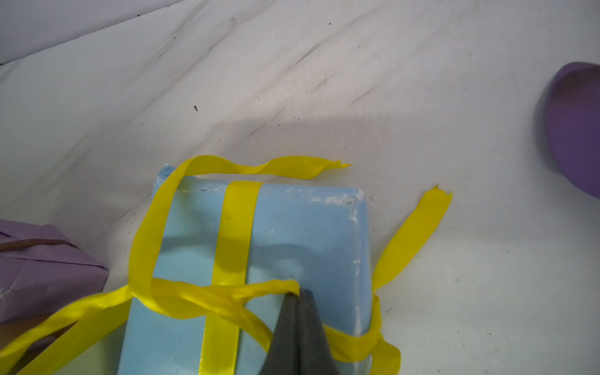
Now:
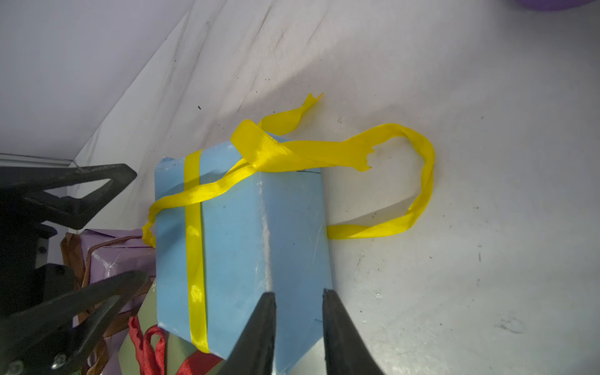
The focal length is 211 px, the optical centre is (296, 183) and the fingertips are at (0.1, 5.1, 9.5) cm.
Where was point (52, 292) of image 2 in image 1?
out of view
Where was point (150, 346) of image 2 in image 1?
out of view
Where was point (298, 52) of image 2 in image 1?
[340, 107]
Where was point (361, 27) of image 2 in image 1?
[413, 116]
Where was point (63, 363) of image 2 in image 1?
out of view
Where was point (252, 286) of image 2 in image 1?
out of view
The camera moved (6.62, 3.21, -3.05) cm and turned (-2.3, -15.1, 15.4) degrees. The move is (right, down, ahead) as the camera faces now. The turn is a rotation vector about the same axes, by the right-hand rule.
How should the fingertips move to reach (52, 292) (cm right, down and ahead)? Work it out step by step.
Same point in image 1: out of view, so can't triangulate
Estimated depth: about 15.0 cm
Right of the camera: about -17.4 cm
Down from the camera: about 7.3 cm
Offset = (right, down, depth) - fingertips = (-17.4, 7.3, 15.0) - (0.1, 5.1, 9.5) = (-17.5, 2.2, 5.5) cm
Between the fingers? no
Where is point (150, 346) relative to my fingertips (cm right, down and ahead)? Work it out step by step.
Same point in image 1: out of view, so can't triangulate
Estimated depth: about 19.2 cm
Right of the camera: about -13.3 cm
Down from the camera: about 13.9 cm
Offset = (right, down, depth) - fingertips = (-13.3, 13.9, 19.2) - (0.1, 5.1, 9.5) = (-13.4, 8.8, 9.7) cm
Between the fingers? no
